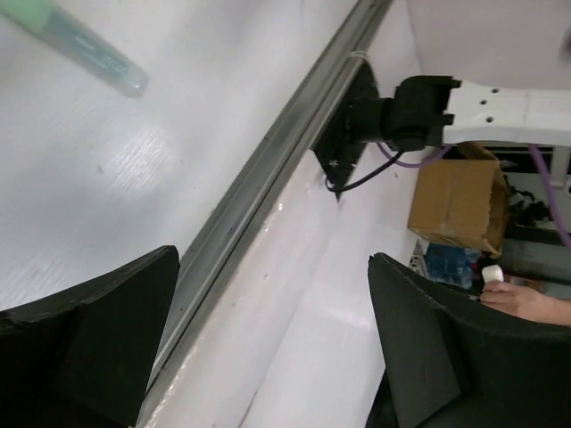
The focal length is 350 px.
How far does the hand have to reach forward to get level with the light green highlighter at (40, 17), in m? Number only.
0.142
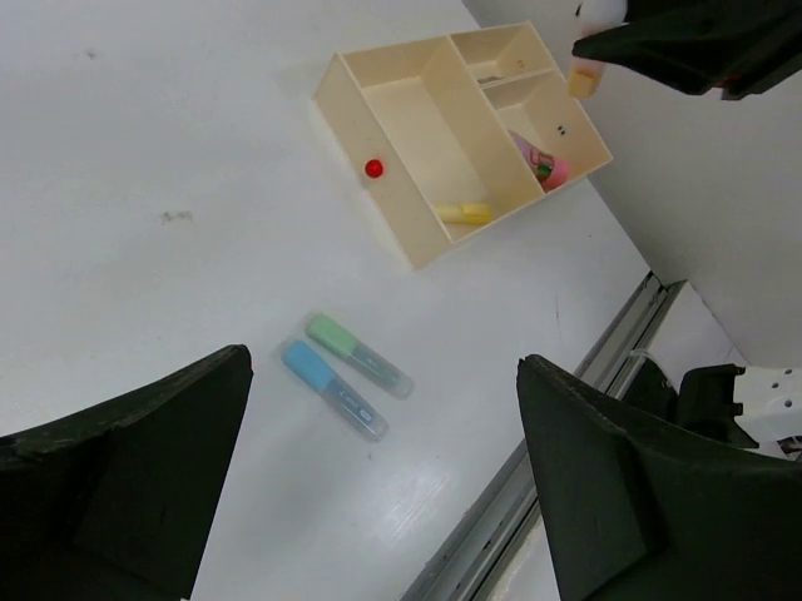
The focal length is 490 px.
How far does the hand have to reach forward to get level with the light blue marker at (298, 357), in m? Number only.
0.154
